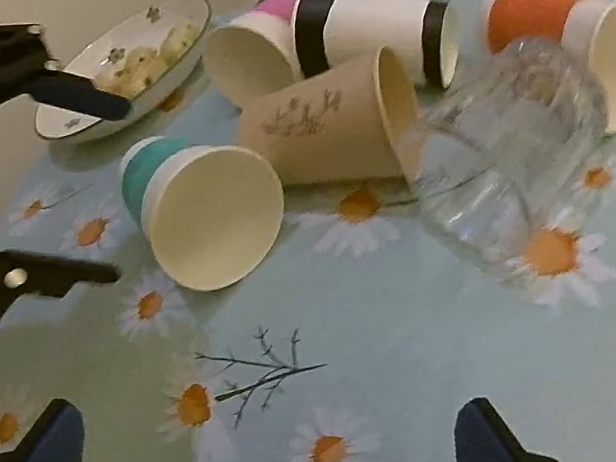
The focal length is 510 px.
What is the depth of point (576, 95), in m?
0.179
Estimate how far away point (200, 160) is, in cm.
23.2
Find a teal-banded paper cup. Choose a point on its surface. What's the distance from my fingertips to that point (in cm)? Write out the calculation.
Where the fingertips would meet: at (267, 412), depth ≈ 12.9 cm
Teal-banded paper cup: at (208, 206), depth ≈ 25.0 cm
Ahead = object depth - fingertip depth = 25.0 - 12.9 = 12.1 cm
Right of the fingertips ≈ -2.8 cm
Down from the fingertips ≈ -6.9 cm
Straight-line distance = sqrt(ahead^2 + right^2 + down^2) = sqrt(12.1^2 + (-2.8)^2 + (-6.9)^2) = 14.2 cm
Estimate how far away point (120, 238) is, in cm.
34.5
